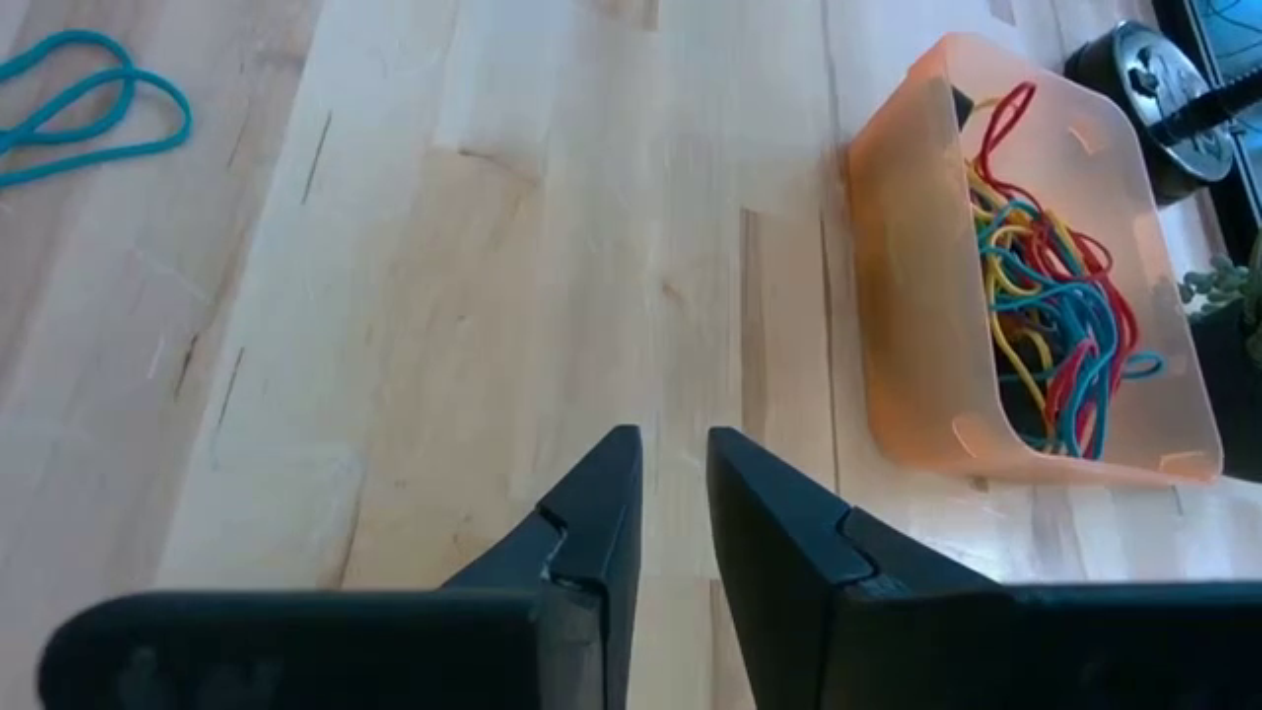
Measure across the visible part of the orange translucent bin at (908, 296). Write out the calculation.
True span ≈ 13.9 cm
Edges: (856, 280), (1168, 250)
Span in pixels = √((1168 − 856)² + (280 − 250)²) = 313 px
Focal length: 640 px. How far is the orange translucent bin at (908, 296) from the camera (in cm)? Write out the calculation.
Depth = focal length × true span ÷ span in pixels = 640 × 13.9 ÷ 313 = 28.4 cm
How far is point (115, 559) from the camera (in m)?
0.162
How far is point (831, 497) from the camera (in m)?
0.080
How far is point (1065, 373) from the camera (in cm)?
25.4
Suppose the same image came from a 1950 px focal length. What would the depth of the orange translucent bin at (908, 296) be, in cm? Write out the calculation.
Depth = focal length × true span ÷ span in pixels = 1950 × 13.9 ÷ 313 = 86.6 cm
